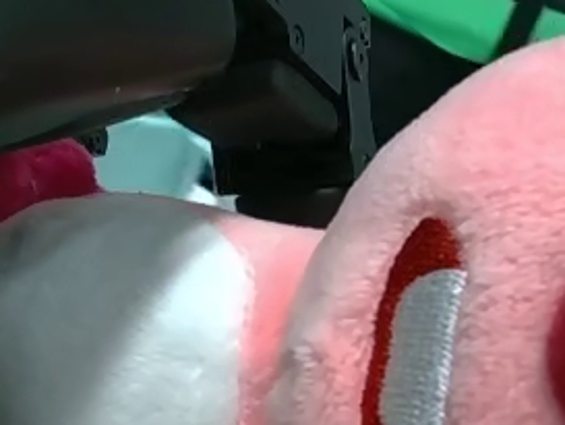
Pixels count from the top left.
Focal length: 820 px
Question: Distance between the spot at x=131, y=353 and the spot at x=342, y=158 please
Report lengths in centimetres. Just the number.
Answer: 6

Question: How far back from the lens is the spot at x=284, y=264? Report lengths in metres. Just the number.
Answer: 0.10

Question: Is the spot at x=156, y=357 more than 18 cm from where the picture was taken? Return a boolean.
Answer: false

